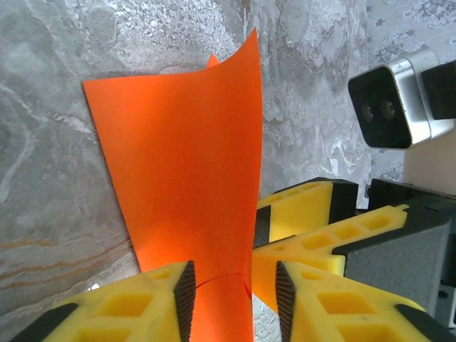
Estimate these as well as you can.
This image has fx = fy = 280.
Prompt: State the gripper-frame displacement from the fingertips to the paper at (186,164).
Response: It needs 20 millimeters to the left, 26 millimeters up and 33 millimeters forward.

